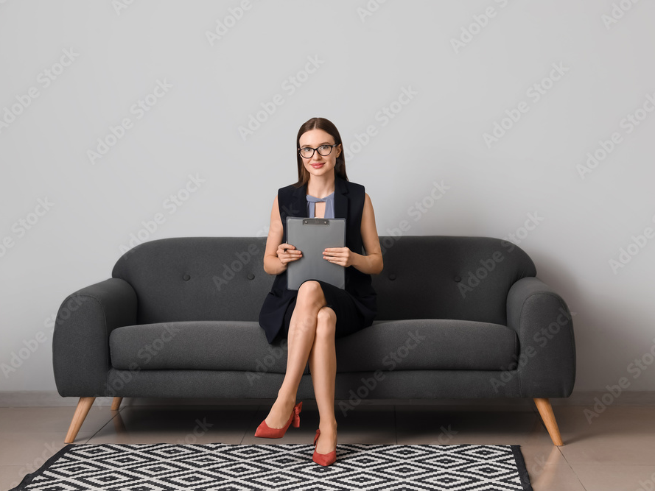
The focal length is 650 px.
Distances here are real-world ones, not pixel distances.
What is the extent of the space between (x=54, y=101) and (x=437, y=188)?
2030 mm

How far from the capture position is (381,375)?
8.53ft

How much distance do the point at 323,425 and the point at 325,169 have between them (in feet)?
3.34

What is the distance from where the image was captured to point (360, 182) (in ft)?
11.0

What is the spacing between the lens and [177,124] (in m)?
3.37

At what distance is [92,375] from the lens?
265 cm

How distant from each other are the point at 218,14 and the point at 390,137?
1081 millimetres

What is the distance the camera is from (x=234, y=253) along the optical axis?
321cm

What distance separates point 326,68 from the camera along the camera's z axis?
3.32 metres

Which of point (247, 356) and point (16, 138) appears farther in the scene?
point (16, 138)

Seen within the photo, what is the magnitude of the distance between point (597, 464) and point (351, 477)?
0.92 metres

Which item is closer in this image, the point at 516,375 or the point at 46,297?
the point at 516,375

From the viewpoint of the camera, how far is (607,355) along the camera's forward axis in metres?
3.28

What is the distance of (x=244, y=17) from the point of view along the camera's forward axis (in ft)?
10.9

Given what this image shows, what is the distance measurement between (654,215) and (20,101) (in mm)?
3273

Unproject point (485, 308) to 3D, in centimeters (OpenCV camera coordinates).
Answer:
(75, 29, 307)

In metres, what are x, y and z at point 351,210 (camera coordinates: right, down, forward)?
(0.10, -0.15, 2.78)

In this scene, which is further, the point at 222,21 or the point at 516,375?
the point at 222,21

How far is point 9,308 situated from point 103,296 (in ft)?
3.30

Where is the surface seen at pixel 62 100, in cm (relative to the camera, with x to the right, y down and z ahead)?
(-138, -75, 337)

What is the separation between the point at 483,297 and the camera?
308cm
